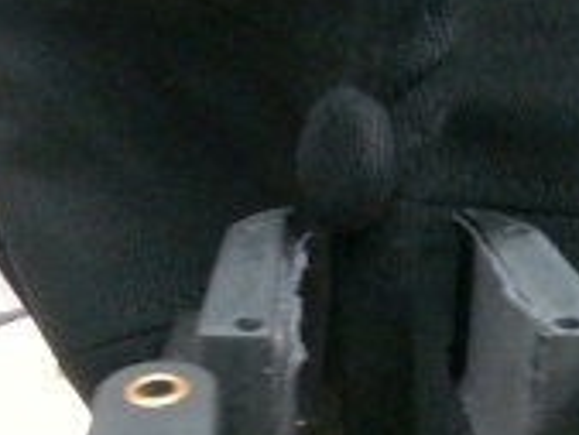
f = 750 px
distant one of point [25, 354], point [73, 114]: Point [25, 354].
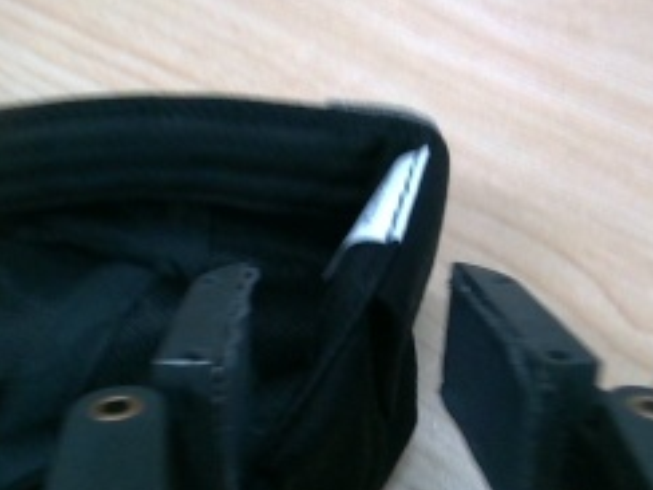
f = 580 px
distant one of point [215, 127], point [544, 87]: Point [544, 87].
